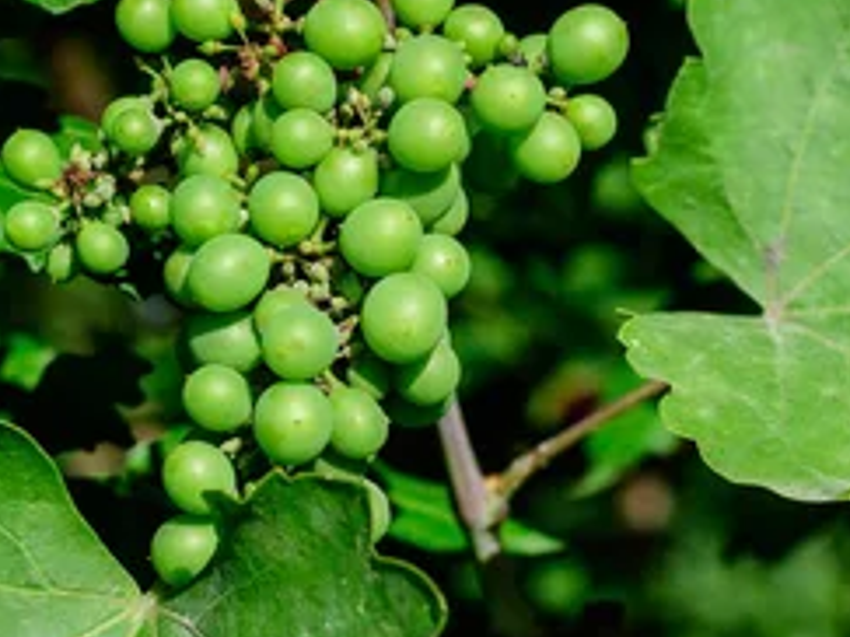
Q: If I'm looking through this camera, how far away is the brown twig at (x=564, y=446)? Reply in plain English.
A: Around 477 mm.
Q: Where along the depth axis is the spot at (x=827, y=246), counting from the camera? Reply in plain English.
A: About 473 mm from the camera.
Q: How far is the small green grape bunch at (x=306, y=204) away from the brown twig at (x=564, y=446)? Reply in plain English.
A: About 82 mm.
